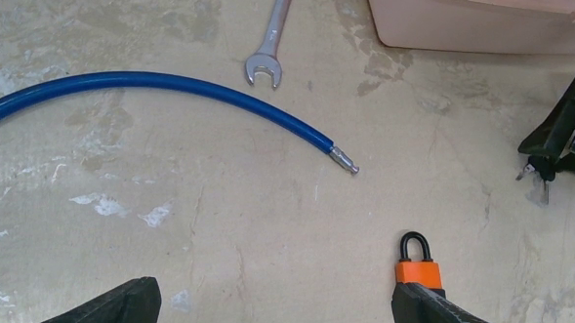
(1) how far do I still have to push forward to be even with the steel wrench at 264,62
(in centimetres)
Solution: approx. 28.7 cm
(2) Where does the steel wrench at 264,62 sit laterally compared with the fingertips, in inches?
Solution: left: 0.9 in
